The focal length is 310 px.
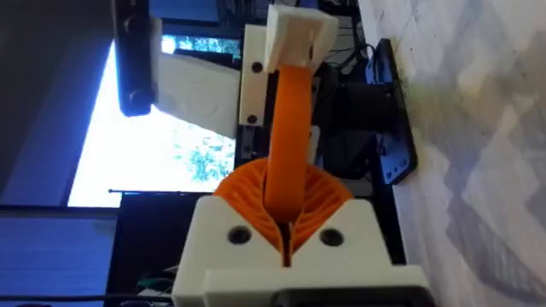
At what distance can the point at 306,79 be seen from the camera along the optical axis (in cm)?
17.5

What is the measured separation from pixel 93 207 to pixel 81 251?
0.306 meters

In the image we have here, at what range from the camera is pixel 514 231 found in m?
0.221

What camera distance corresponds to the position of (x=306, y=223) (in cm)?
15.6

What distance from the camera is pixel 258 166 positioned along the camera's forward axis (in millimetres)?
177

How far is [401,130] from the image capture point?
373 mm

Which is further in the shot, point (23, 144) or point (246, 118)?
point (23, 144)

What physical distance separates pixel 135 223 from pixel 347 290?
1892mm

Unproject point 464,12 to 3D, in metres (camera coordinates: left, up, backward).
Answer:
(-0.170, 0.124, -0.283)

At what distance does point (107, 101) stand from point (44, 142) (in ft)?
1.804

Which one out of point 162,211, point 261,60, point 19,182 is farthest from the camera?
point 19,182

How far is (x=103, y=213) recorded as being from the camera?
2205 millimetres

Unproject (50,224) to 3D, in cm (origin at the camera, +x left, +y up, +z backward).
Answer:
(153.3, -51.5, -211.3)

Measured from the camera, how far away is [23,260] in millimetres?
1989

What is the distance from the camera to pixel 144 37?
0.268 m

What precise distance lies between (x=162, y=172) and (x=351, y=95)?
91.30 inches

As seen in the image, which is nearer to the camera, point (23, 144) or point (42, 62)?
point (23, 144)

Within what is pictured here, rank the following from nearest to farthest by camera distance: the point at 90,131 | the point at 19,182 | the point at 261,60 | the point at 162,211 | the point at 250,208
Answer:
the point at 250,208
the point at 261,60
the point at 162,211
the point at 19,182
the point at 90,131

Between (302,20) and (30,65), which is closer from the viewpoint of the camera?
(302,20)

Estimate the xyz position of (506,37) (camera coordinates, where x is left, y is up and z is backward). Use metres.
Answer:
(-0.173, 0.084, -0.235)

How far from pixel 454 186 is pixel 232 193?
0.737 feet

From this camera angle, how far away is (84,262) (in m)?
2.037

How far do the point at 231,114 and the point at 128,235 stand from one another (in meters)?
1.735
